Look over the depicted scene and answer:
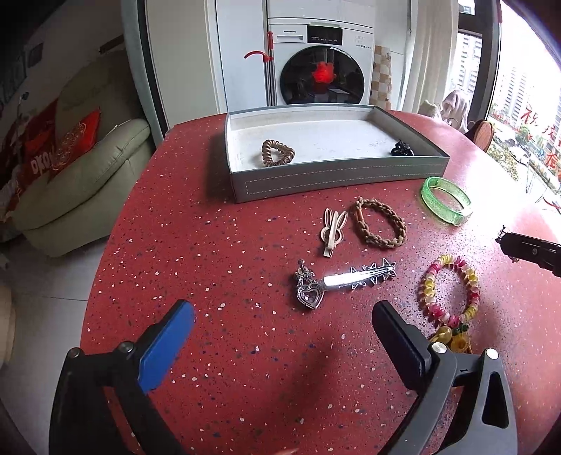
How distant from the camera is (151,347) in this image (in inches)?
2.46

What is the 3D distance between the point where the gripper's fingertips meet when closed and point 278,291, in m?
0.019

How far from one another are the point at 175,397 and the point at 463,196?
35.2 centimetres

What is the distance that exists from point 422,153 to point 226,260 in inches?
12.48

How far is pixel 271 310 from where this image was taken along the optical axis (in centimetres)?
14.0

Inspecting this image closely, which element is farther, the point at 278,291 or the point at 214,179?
the point at 214,179

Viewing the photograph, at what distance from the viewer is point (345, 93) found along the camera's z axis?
1.011m

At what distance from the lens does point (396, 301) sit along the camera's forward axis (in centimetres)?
13.8

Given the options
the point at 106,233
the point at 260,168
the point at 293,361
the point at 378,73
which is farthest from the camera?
the point at 378,73

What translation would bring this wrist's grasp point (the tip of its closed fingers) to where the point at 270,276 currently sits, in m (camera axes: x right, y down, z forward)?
(-0.009, -0.008, 0.027)

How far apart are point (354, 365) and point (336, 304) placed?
0.044m

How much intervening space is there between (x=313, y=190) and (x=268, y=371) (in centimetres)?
17.2

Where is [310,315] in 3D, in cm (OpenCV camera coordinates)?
(1.9, 5.1, 13.7)

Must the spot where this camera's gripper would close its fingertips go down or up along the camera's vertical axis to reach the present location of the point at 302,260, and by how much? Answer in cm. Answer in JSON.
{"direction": "up", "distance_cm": 1.9}

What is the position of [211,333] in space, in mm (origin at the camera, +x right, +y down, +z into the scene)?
(-48, 63, 131)

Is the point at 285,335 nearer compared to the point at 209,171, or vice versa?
the point at 285,335

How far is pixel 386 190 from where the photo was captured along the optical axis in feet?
0.718

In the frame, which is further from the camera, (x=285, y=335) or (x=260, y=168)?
(x=260, y=168)

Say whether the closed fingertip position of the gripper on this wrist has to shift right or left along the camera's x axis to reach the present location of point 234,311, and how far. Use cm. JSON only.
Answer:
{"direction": "left", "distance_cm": 3.3}

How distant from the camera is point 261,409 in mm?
98

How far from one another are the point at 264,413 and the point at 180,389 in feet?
0.187

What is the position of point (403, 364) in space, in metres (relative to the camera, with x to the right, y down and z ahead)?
(0.049, 0.051, 0.068)

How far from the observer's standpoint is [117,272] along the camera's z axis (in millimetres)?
164

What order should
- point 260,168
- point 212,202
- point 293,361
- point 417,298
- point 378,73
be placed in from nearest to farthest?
1. point 293,361
2. point 417,298
3. point 260,168
4. point 212,202
5. point 378,73

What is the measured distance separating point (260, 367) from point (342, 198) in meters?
0.169

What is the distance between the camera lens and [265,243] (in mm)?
177

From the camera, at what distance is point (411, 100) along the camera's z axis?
0.906 m
